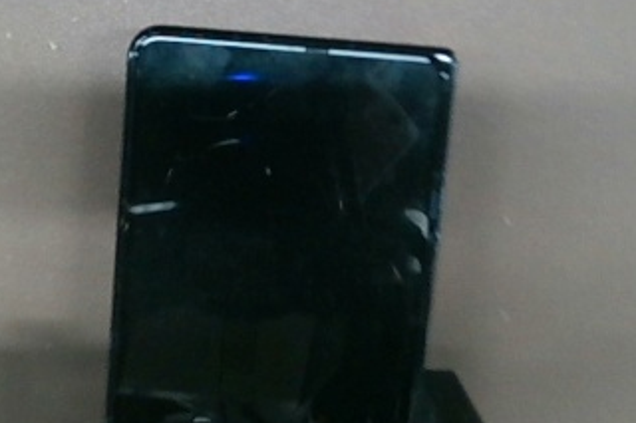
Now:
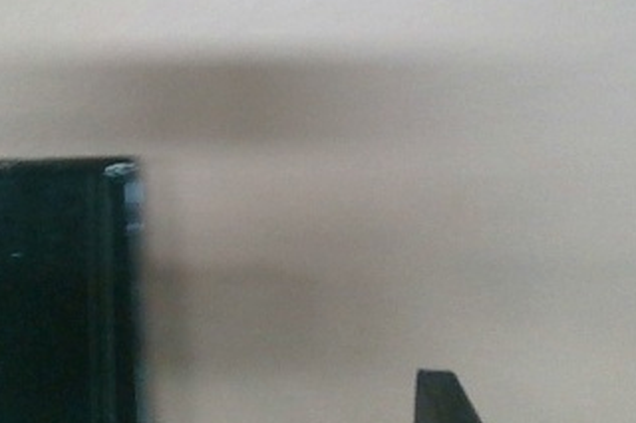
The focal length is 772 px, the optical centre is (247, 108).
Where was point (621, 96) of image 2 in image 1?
out of view
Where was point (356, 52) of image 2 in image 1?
out of view
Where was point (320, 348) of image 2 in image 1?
out of view
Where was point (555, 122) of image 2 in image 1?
out of view
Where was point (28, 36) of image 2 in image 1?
out of view
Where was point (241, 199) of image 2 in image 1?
out of view
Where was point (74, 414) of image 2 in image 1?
out of view
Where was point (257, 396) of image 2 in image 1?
out of view
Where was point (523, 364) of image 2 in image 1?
out of view
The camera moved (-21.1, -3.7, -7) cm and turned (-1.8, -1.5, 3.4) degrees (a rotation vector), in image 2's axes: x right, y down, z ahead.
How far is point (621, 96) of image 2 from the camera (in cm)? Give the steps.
Same point in image 1: out of view, so can't triangulate
Depth ≈ 24.3 cm
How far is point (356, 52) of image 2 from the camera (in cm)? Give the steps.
Same point in image 1: out of view, so can't triangulate
Depth ≈ 24.4 cm
